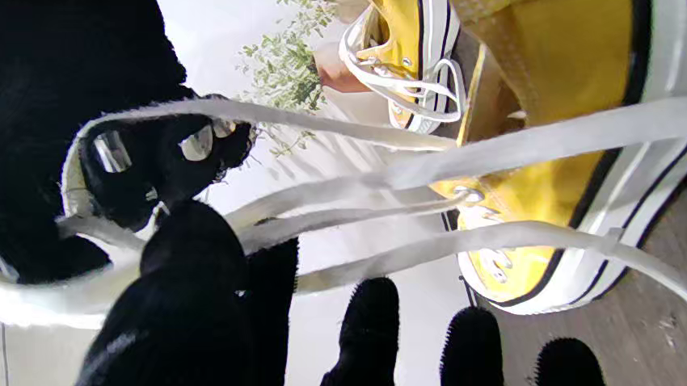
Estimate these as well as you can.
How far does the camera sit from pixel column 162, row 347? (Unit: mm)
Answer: 59
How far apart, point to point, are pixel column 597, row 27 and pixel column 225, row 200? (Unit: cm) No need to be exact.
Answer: 47
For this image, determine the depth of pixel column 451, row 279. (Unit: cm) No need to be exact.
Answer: 52
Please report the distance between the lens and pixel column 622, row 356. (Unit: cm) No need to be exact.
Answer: 21
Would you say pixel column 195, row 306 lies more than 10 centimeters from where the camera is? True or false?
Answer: false
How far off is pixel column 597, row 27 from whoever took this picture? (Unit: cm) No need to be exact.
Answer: 10
